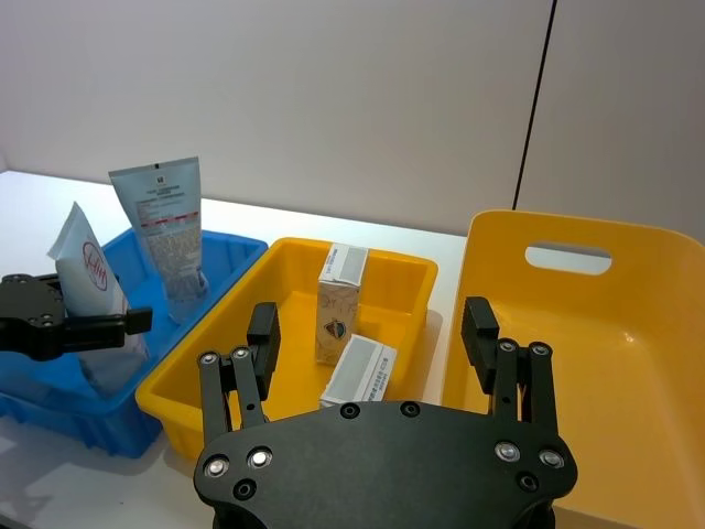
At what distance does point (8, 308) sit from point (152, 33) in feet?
1.59

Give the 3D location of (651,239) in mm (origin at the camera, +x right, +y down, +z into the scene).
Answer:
(258, -20, 373)

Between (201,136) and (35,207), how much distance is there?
0.31 m

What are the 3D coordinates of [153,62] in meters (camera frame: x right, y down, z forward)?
(-0.293, -0.293, 0.626)

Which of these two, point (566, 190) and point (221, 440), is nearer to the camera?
point (221, 440)

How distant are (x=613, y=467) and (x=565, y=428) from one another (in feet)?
0.13

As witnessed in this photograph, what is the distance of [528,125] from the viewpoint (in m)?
0.49

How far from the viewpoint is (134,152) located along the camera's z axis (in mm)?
734

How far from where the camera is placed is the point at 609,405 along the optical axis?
361 mm

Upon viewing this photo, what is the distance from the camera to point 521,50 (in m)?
0.46

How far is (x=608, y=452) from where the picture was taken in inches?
12.89

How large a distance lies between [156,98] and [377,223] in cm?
38.8

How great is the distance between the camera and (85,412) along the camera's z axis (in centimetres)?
29.3

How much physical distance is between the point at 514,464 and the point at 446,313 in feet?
1.22

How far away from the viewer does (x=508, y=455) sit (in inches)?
4.26

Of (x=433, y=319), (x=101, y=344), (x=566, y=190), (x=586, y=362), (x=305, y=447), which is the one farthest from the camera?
(x=566, y=190)

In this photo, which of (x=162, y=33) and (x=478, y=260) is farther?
(x=162, y=33)

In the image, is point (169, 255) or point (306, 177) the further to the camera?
point (306, 177)

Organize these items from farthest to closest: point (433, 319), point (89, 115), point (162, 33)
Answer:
point (89, 115), point (162, 33), point (433, 319)

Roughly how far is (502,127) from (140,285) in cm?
45.9

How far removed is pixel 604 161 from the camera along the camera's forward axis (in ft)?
1.57

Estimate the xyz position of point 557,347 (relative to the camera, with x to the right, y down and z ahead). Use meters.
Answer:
(0.197, 0.082, 0.418)

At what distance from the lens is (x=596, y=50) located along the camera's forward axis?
43.2cm
